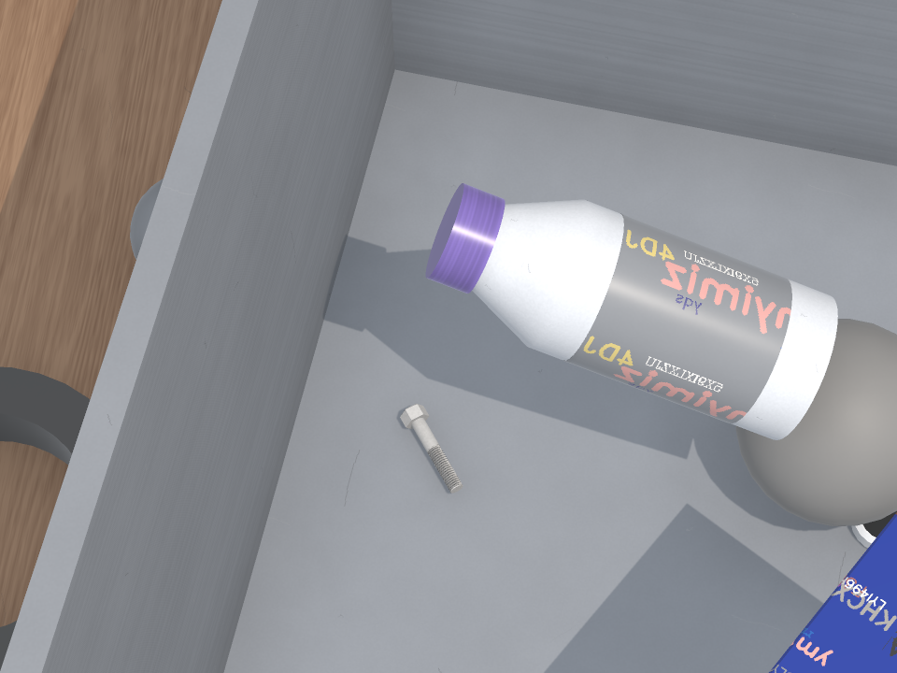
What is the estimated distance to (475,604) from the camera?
69.7cm

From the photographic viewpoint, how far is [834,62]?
72.0 centimetres

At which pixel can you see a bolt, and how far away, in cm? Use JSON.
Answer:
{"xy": [431, 444], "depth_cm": 71.5}

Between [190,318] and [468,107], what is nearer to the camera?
[190,318]

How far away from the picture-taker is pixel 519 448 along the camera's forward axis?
0.721m

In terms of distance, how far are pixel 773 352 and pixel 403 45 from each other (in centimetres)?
21.8

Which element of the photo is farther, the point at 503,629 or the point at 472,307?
the point at 472,307

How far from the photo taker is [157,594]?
0.564 m

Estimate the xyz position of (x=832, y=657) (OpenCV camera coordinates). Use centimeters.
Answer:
(9.2, 7.7, 50.9)

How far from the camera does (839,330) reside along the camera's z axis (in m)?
0.671

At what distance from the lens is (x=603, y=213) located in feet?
2.046

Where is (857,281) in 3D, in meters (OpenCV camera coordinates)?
(0.143, -0.019, 0.748)

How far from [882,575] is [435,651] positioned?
208 millimetres

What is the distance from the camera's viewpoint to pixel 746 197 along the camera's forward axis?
76.3cm

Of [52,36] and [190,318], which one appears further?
[52,36]

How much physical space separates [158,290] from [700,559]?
265 millimetres

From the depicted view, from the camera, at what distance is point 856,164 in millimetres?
769

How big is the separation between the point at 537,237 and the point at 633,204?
0.154 meters
